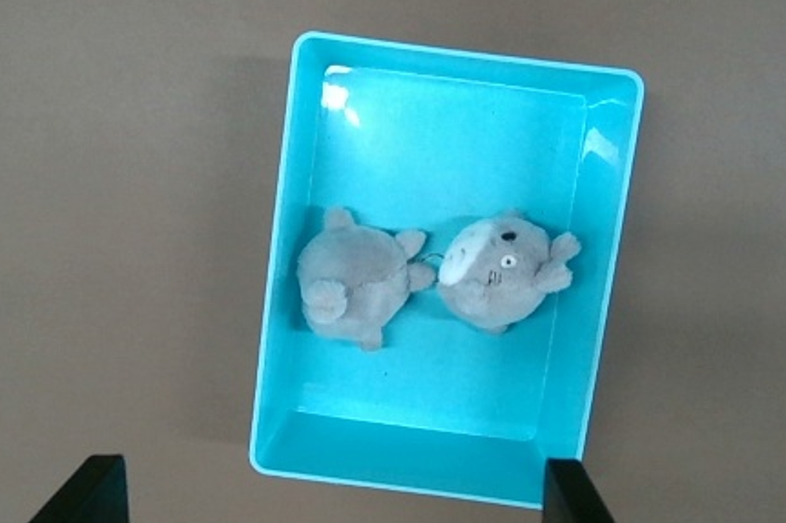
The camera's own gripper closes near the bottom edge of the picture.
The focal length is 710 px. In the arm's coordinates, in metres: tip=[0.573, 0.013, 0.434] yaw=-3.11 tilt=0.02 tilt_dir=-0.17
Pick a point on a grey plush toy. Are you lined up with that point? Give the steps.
Grey plush toy: at (356, 270)
Where the gripper would land: (377, 271)
Gap right in the image ≈ -0.016 m
Gap up in the image ≈ 0.003 m
Image right, in the arm's axes = (cos(yaw), sin(yaw)) = (cos(-3.11), sin(-3.11)) = (-1.000, -0.032)
Image up, in the arm's axes = (-sin(yaw), cos(yaw)) = (0.032, -1.000)
Move = gap right · image right + gap up · image up = -0.016 · (-1.000, -0.032) + 0.003 · (0.032, -1.000) = (0.016, -0.002) m
New position = tip + move = (0.573, 0.013) + (0.016, -0.002) = (0.589, 0.011) m
Length of the move = √(0.016² + (-0.002)²) = 0.016 m
Lined up (within 0.02 m)? 0.016 < 0.02, so yes
